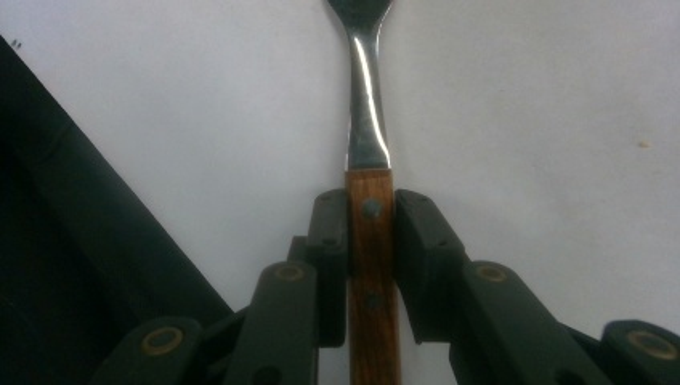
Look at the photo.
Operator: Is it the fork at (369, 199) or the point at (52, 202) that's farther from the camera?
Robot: point at (52, 202)
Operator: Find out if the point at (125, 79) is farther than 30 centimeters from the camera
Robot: no
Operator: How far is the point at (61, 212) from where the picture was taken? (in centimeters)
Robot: 11.8
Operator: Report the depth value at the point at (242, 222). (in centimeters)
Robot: 11.3
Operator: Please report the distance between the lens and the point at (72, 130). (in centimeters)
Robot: 11.2
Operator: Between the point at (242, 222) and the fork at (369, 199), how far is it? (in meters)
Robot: 0.047
